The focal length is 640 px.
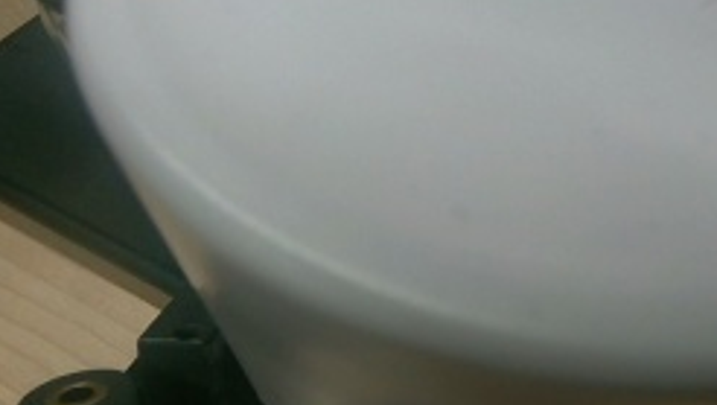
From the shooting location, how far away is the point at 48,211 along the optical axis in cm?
21.5

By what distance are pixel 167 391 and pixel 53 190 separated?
0.540ft

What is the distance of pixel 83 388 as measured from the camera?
0.07 metres

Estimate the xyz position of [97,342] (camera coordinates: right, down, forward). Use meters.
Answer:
(-0.074, 0.040, 0.189)

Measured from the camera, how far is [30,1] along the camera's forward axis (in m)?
0.28

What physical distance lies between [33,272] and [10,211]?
28mm

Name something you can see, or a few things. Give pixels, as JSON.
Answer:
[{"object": "lidded jar", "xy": [569, 167]}]

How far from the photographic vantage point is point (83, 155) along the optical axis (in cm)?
22.7

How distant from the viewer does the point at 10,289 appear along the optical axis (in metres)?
0.20

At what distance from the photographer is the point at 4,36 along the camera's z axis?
268 mm

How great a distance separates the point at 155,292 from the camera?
0.20 metres

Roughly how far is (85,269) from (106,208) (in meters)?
0.02

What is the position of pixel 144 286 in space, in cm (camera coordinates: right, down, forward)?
(-6.4, 2.6, 19.7)

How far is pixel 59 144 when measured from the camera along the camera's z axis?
9.09 inches
